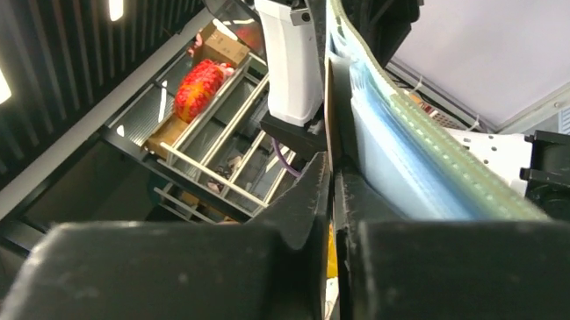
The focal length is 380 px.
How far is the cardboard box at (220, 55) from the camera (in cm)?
407.8
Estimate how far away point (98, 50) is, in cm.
347.7
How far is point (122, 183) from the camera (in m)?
3.908
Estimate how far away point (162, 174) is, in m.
3.769
